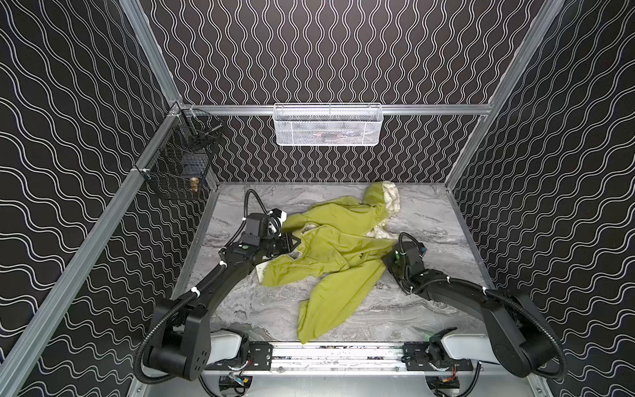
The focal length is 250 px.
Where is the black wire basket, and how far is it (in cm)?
(178, 161), 95.5 cm
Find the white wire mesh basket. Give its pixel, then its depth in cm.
(357, 127), 95.9 cm
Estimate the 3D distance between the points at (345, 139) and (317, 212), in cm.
30.7
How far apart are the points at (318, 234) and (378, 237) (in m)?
0.24
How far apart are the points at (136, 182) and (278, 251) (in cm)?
44.6
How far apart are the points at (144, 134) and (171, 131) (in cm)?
9.3
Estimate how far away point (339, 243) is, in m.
0.98
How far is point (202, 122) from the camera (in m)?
1.01
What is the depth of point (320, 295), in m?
0.82
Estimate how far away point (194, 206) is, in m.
1.08
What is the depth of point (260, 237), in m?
0.67
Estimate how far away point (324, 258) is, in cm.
93.8
